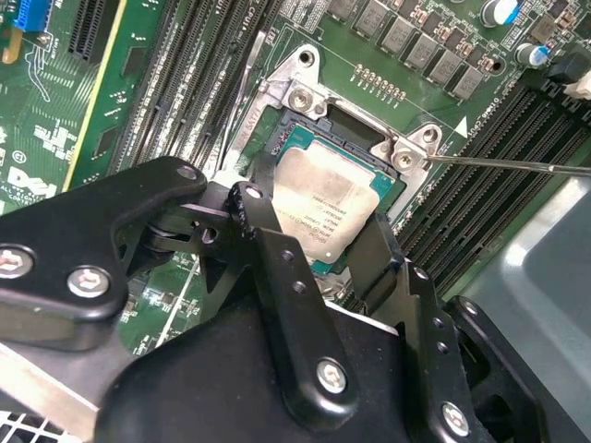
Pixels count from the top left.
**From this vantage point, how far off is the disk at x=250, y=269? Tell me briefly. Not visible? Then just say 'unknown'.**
unknown

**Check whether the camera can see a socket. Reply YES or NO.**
YES

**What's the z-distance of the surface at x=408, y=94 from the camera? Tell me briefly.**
It's about 137 millimetres away.

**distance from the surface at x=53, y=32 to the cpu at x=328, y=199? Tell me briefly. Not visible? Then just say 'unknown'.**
About 115 millimetres apart.

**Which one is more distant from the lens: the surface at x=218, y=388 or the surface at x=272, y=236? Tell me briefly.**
That would be the surface at x=272, y=236.

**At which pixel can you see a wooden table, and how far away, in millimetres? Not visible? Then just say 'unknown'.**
unknown

